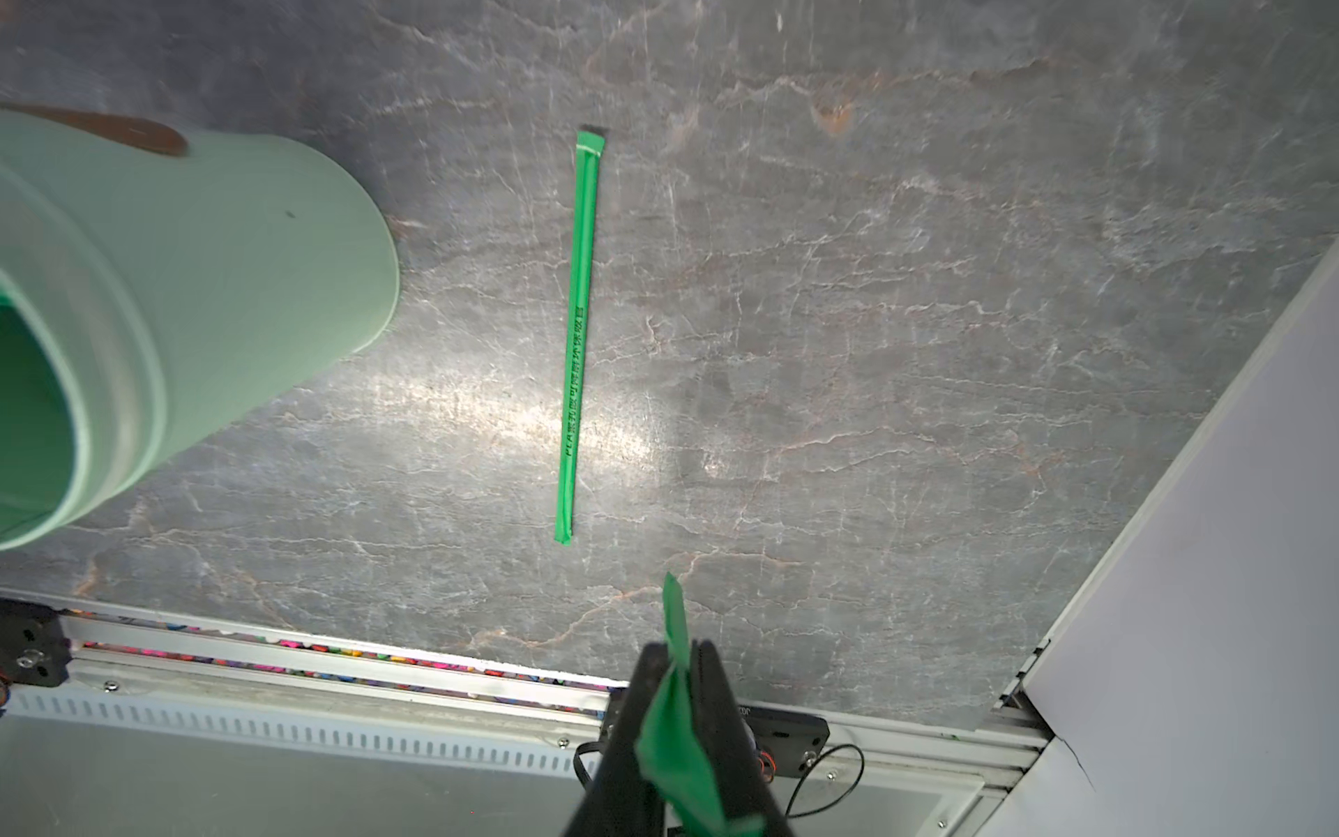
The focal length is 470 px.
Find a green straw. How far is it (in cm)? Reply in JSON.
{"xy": [588, 141], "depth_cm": 23.3}
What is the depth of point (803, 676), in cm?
39.2
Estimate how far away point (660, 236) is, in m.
0.255
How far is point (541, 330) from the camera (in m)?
0.272
